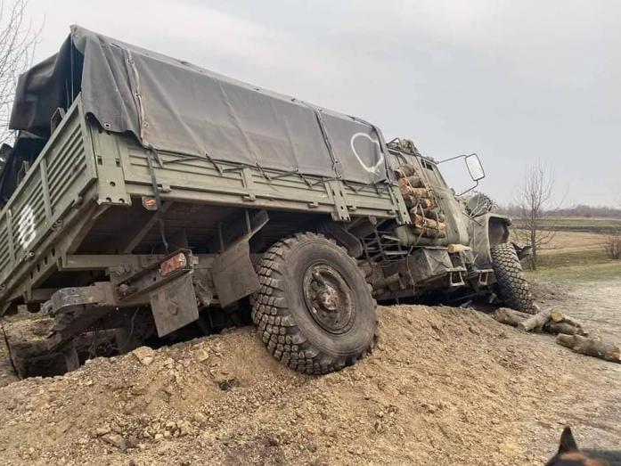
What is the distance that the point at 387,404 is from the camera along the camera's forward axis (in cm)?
356

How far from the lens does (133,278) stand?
3.98 m

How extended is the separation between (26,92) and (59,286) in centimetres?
177

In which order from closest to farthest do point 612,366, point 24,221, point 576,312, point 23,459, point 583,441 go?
point 23,459, point 583,441, point 24,221, point 612,366, point 576,312

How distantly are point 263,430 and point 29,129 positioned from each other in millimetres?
3201

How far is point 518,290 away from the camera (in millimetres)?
8144

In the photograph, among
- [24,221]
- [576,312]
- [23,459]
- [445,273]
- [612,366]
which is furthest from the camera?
[576,312]

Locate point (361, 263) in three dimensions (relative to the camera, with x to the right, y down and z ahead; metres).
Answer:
(0.62, 0.37, 5.97)

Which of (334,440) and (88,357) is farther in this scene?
(88,357)

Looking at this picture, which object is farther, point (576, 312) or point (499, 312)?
point (576, 312)

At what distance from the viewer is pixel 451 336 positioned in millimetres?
5587

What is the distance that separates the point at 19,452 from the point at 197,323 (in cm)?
238

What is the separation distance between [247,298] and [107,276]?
1.35 meters

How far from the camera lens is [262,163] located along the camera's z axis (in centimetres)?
439

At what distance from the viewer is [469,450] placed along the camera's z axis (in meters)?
3.11

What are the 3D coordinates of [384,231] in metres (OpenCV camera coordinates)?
(0.94, -0.02, 6.19)

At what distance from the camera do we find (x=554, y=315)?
6.87 metres

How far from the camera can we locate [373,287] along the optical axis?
6.38 m

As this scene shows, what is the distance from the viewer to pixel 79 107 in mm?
3366

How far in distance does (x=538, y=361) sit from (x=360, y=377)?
2.32 m

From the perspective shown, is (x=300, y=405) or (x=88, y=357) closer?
(x=300, y=405)

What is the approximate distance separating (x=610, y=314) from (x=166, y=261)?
27.3ft

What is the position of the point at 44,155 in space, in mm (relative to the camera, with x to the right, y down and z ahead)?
(-2111, -616, 3858)
